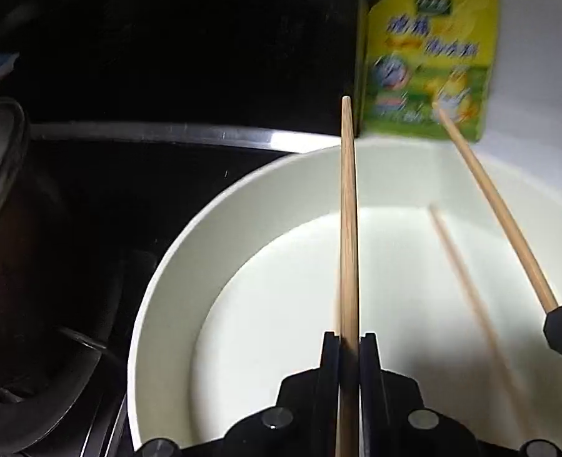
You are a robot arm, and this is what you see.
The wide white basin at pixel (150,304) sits 18.7cm from the camera.
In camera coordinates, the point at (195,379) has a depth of 21.5cm.
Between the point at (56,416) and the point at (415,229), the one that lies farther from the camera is the point at (415,229).
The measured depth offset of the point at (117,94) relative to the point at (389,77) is 5.9cm.
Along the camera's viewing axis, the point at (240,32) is 30.2cm out.
